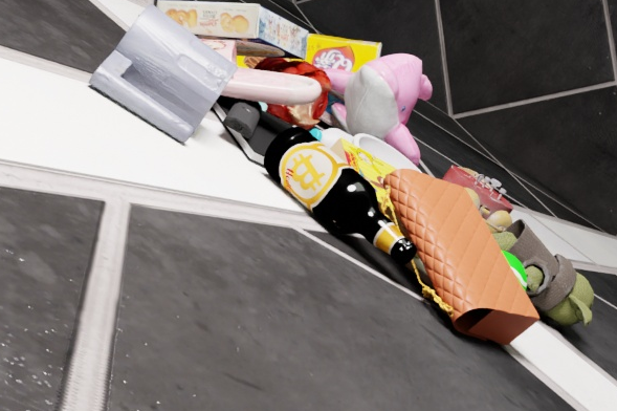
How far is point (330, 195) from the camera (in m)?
0.90
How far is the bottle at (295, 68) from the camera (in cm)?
126.5
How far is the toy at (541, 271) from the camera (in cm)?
116.3
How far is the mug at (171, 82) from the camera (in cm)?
91.8
